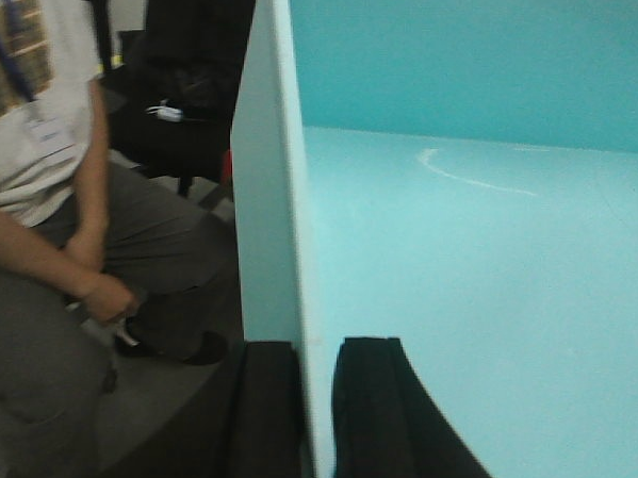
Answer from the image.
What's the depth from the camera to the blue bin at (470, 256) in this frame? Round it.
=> 24 cm
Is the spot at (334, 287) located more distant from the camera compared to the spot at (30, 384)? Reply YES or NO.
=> NO
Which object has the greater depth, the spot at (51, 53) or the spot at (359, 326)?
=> the spot at (51, 53)
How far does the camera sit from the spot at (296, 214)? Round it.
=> 12 cm
